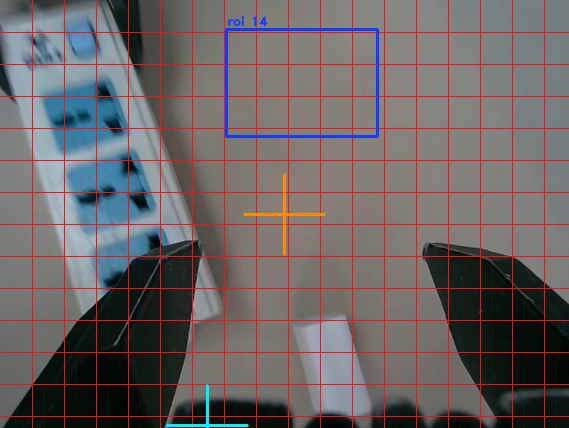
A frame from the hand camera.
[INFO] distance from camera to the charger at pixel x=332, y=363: 0.18 metres
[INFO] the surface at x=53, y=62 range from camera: 0.19 metres
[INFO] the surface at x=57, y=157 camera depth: 0.18 metres
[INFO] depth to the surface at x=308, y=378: 0.18 metres
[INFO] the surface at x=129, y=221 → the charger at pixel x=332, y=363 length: 0.12 metres
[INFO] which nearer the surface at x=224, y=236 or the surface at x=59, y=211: the surface at x=59, y=211
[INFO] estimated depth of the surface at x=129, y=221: 0.18 metres
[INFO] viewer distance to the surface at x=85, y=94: 0.19 metres
